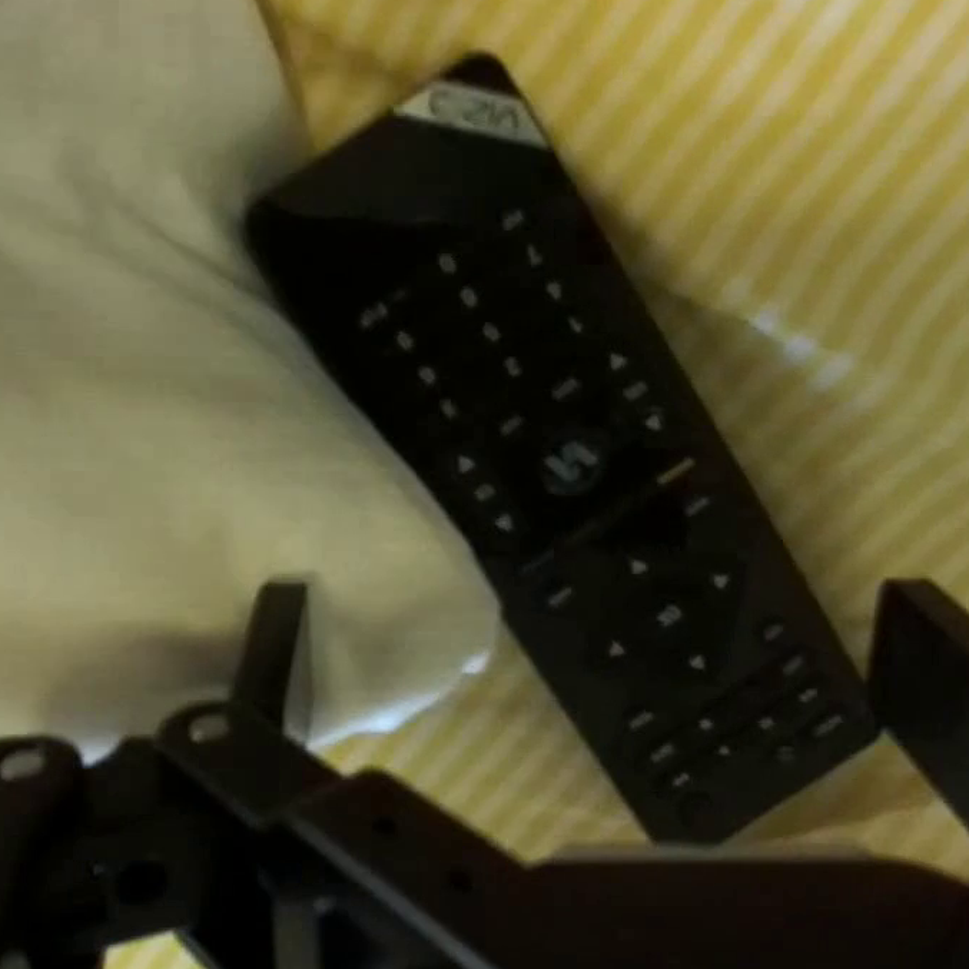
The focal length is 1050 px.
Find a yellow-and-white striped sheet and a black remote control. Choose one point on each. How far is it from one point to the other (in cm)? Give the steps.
Yellow-and-white striped sheet: pixel (943, 176), depth ≈ 19.6 cm
Black remote control: pixel (460, 301), depth ≈ 19.0 cm
Offset in the image plane ≈ 9.4 cm
Depth offset = 19.6 - 19.0 = 0.6 cm
Straight-line distance = sqrt(offset in the image plane^2 + depth offset^2) = sqrt(9.4^2 + 0.6^2) = 9.4 cm
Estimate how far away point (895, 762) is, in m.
0.226
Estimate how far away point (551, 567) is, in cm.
20.1
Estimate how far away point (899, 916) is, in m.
0.088
